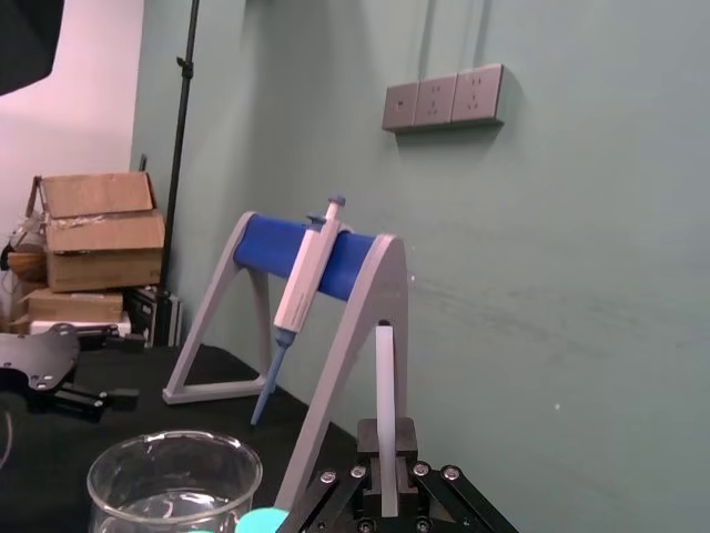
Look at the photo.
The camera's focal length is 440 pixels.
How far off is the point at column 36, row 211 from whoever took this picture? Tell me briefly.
Somewhere near 1.68m.
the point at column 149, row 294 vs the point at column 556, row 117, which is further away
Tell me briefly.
The point at column 149, row 294, by depth.
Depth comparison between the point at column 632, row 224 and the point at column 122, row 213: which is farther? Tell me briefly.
Probably the point at column 122, row 213.
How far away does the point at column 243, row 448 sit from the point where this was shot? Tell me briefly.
0.28m or so.
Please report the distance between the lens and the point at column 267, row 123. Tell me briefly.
I'd say 1.30m.
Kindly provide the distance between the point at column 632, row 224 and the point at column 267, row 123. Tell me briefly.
Roughly 1.03m.
